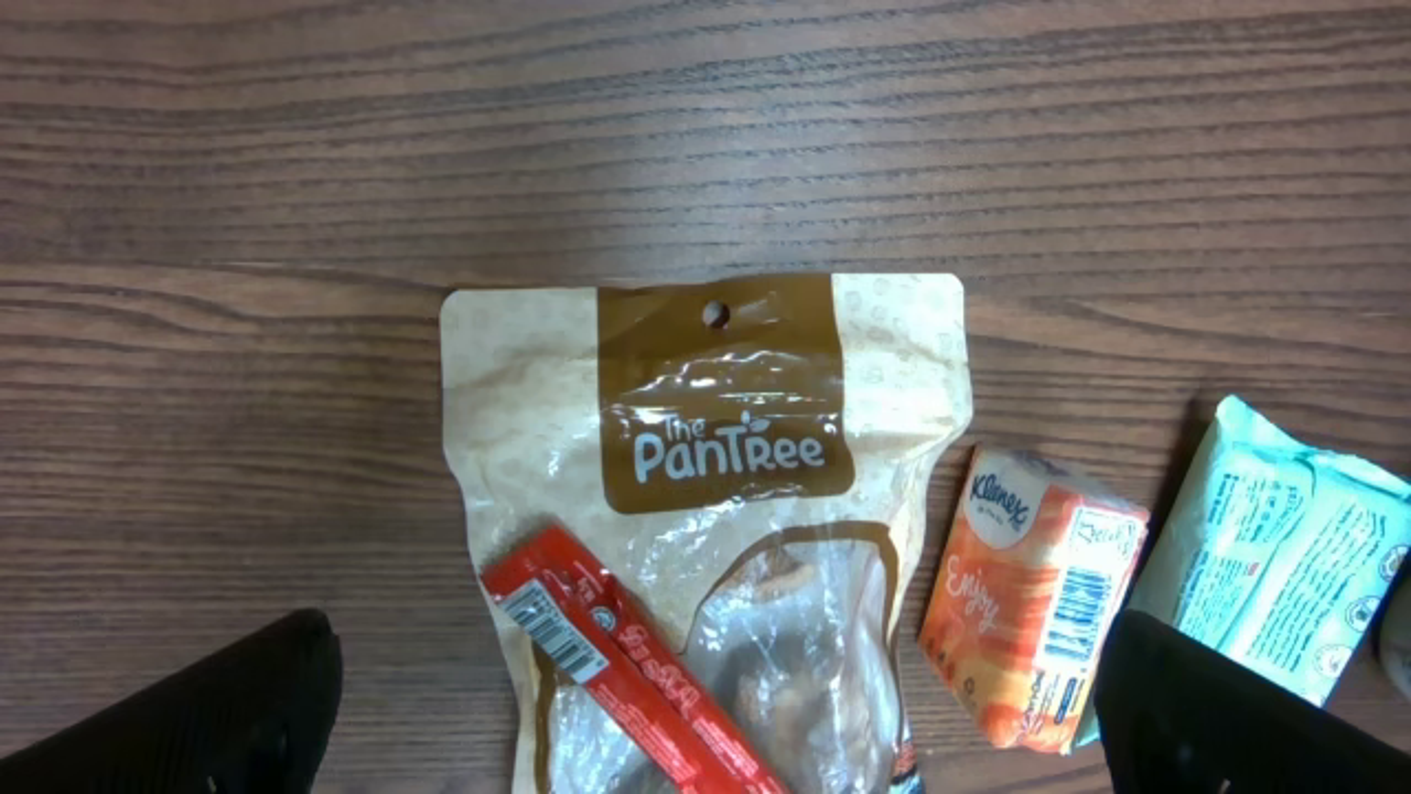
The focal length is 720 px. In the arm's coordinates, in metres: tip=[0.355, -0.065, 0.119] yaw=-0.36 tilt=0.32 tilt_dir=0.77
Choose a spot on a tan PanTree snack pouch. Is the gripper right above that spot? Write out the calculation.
Tan PanTree snack pouch: pixel (713, 422)
Spot straight below the gripper: (653, 458)
Error right in the picture ≈ 0.017 m
Error up in the picture ≈ 0.009 m
Picture right, in the arm's axes = (cos(yaw), sin(yaw)) = (cos(-0.36), sin(-0.36)) = (0.936, -0.352)
Picture up, in the arm's axes = (-sin(yaw), cos(yaw)) = (0.352, 0.936)
Move = error right × picture right + error up × picture up = 0.017 × (0.936, -0.352) + 0.009 × (0.352, 0.936) = (0.019, 0.002) m
Target = tip + move = (0.355, -0.065) + (0.019, 0.002) = (0.374, -0.063) m
Length of the move = √(0.019² + 0.002²) = 0.019 m
Lined up (within 0.02 m)? 0.019 < 0.02, so yes
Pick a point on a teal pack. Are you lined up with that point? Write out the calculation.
Teal pack: pixel (1266, 576)
Spot straight below the gripper: (653, 458)
Error right in the picture ≈ 0.199 m
Error up in the picture ≈ -0.046 m
Picture right, in the arm's axes = (cos(yaw), sin(yaw)) = (cos(-0.36), sin(-0.36)) = (0.936, -0.352)
Picture up, in the arm's axes = (-sin(yaw), cos(yaw)) = (0.352, 0.936)
Move = error right × picture right + error up × picture up = 0.199 × (0.936, -0.352) + (-0.046) × (0.352, 0.936) = (0.170, -0.113) m
Target = tip + move = (0.355, -0.065) + (0.170, -0.113) = (0.525, -0.178) m
Length of the move = √(0.170² + (-0.113)²) = 0.204 m
Lined up (within 0.02 m)? 0.204 ≥ 0.02, so no
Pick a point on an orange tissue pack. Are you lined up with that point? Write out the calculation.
Orange tissue pack: pixel (1046, 532)
Spot straight below the gripper: (653, 458)
Error right in the picture ≈ 0.103 m
Error up in the picture ≈ -0.018 m
Picture right, in the arm's axes = (cos(yaw), sin(yaw)) = (cos(-0.36), sin(-0.36)) = (0.936, -0.352)
Picture up, in the arm's axes = (-sin(yaw), cos(yaw)) = (0.352, 0.936)
Move = error right × picture right + error up × picture up = 0.103 × (0.936, -0.352) + (-0.018) × (0.352, 0.936) = (0.090, -0.053) m
Target = tip + move = (0.355, -0.065) + (0.090, -0.053) = (0.445, -0.118) m
Length of the move = √(0.090² + (-0.053)²) = 0.104 m
Lined up (within 0.02 m)? 0.104 ≥ 0.02, so no
